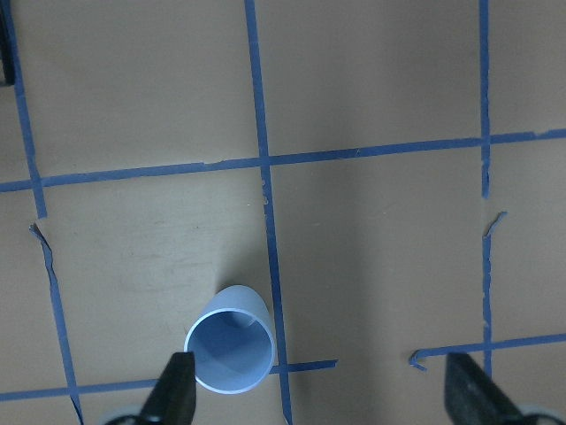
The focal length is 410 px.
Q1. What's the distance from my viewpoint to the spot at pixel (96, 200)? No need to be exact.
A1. About 17 in

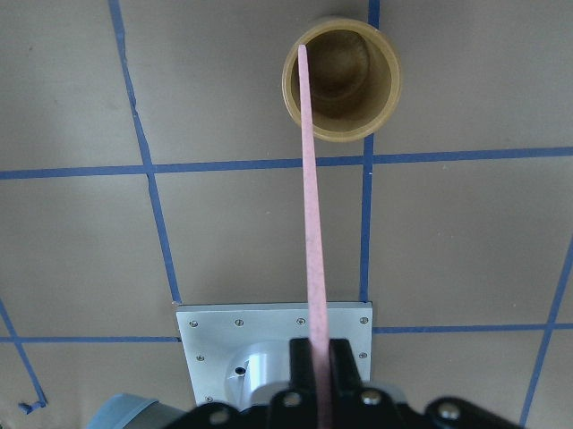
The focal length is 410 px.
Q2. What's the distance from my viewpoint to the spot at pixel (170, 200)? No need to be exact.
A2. About 18 in

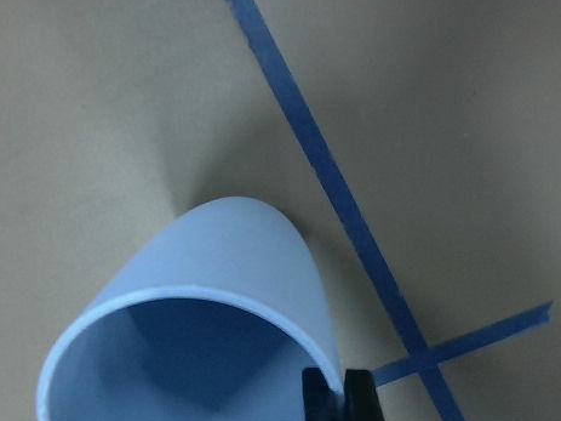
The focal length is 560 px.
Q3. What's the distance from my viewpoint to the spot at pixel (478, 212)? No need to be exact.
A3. About 10 in

